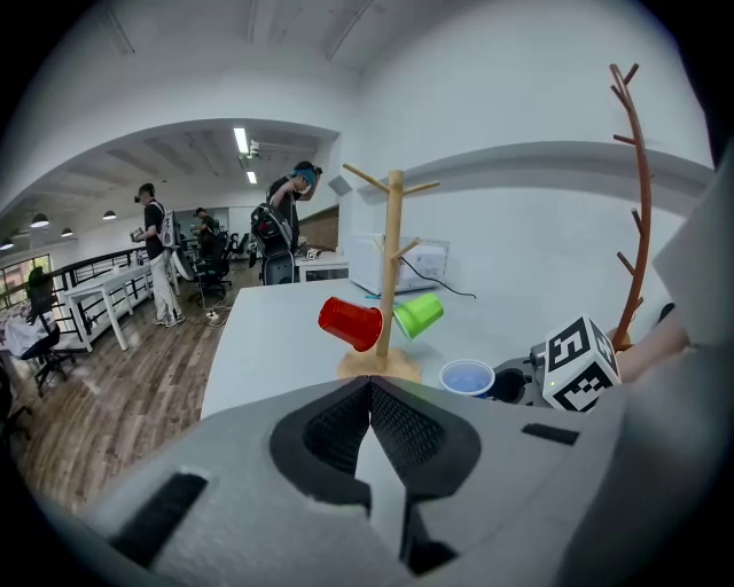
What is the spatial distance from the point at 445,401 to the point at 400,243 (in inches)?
25.86

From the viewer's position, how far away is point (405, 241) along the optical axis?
26.75 inches

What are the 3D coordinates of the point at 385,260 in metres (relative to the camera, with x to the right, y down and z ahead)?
(0.028, -0.043, 0.244)

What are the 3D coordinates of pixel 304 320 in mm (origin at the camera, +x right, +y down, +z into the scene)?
(-182, 88, 492)

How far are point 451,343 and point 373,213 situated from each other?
1606mm

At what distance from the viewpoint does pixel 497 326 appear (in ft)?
1.633

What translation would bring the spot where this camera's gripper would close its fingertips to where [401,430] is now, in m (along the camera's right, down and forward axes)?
(0.010, 0.018, -0.037)

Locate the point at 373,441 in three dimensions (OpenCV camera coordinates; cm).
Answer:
(1.0, 19.9, 18.4)

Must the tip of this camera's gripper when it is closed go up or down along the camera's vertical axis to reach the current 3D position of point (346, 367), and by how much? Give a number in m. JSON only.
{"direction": "down", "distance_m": 0.091}

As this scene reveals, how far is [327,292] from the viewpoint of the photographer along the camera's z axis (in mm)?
734

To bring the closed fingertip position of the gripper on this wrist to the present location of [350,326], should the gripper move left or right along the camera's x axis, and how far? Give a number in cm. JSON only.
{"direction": "left", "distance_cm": 2.9}

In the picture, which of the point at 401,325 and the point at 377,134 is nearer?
the point at 401,325

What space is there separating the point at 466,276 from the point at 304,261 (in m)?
1.264

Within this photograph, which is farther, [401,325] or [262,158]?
[262,158]

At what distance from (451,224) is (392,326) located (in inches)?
33.25

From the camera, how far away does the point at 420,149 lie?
91.8 centimetres

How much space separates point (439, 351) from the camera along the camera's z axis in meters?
0.378

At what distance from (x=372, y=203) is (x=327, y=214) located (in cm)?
148.2

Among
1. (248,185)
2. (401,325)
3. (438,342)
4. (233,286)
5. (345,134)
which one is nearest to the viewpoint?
(401,325)

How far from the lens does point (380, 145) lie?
1241 millimetres

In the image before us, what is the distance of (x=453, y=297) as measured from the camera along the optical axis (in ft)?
2.506

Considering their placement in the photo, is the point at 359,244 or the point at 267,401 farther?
the point at 359,244

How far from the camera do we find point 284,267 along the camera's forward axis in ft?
4.911

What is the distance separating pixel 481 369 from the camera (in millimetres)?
204

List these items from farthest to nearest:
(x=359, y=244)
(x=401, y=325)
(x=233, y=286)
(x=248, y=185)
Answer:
(x=248, y=185) > (x=233, y=286) > (x=359, y=244) > (x=401, y=325)

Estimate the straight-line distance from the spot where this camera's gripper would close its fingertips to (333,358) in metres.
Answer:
0.263

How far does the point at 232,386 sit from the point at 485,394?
39.4 cm
